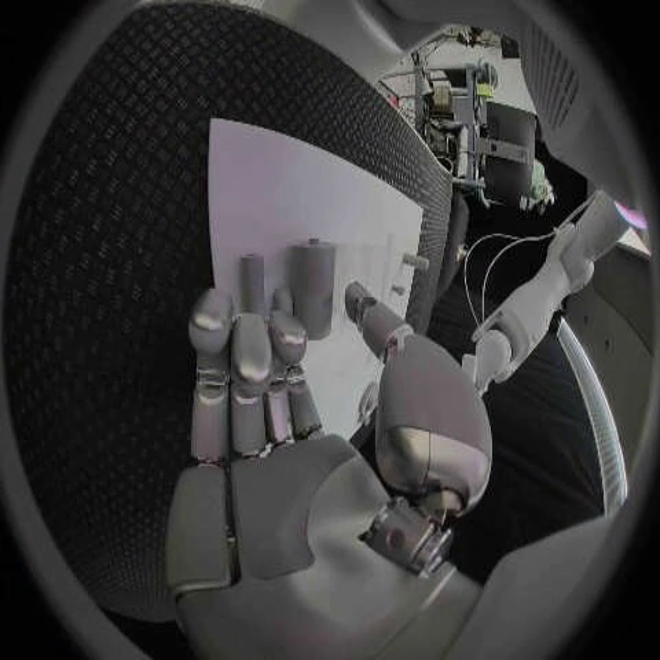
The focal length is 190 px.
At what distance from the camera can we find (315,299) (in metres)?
0.131

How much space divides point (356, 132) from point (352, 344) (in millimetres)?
199

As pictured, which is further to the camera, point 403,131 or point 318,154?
point 403,131

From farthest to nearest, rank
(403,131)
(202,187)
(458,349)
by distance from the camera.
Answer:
(458,349)
(403,131)
(202,187)

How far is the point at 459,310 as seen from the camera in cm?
190.5

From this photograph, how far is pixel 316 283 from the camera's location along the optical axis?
127mm

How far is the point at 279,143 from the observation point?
9.8 cm

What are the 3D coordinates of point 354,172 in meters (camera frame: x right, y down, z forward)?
(0.029, -0.123, 0.155)

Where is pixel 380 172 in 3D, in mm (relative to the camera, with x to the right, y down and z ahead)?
(66, -150, 186)

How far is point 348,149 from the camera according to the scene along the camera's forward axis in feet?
0.463

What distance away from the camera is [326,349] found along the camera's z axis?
0.668 feet

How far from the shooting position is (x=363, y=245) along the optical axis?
19.7cm

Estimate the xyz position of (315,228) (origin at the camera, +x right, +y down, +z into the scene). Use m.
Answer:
(-0.008, -0.066, 0.143)

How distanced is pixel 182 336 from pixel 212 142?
9.3cm

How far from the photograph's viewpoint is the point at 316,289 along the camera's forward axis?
0.421ft

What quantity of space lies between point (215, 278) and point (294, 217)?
0.067 metres

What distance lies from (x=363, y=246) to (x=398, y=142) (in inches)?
5.80

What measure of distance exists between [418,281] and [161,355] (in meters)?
0.485

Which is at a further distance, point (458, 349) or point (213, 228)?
point (458, 349)

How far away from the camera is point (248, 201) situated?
0.323 feet

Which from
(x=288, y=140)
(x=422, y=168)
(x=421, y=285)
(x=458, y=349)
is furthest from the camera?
(x=458, y=349)

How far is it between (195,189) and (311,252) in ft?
0.258
